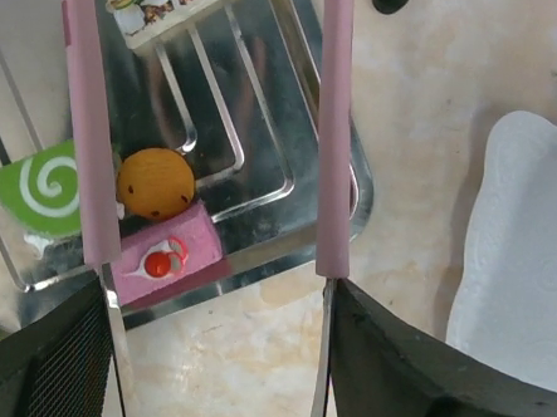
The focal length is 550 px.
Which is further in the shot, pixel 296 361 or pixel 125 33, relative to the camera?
pixel 296 361

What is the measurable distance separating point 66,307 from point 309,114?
0.746 feet

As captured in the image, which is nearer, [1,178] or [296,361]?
[1,178]

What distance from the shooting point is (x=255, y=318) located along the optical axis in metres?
0.33

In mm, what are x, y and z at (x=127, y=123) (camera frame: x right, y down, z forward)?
(-87, -49, 306)

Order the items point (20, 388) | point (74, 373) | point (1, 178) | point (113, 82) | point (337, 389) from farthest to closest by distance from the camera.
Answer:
point (113, 82) > point (1, 178) > point (337, 389) > point (74, 373) > point (20, 388)

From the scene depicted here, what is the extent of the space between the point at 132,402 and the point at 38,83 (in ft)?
0.65

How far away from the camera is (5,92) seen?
29.4 cm

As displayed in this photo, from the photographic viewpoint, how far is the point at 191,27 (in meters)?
0.30

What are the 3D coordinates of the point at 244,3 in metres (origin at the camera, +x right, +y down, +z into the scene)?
(-0.020, -0.115, 0.307)

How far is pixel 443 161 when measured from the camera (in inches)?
13.11

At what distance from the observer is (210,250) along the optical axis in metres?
0.29

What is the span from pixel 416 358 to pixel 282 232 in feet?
0.76

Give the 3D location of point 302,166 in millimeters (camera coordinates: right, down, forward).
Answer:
(13, -24, 321)

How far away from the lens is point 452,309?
1.057 feet

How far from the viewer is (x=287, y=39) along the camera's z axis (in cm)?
31.1

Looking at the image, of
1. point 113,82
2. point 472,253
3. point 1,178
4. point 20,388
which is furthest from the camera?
point 472,253

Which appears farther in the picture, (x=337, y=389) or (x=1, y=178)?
(x=1, y=178)

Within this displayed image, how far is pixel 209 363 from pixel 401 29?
8.96 inches

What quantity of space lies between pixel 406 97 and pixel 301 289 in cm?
12.9

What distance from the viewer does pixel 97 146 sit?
13.8 cm

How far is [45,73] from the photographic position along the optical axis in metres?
0.30

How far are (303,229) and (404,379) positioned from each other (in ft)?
0.78
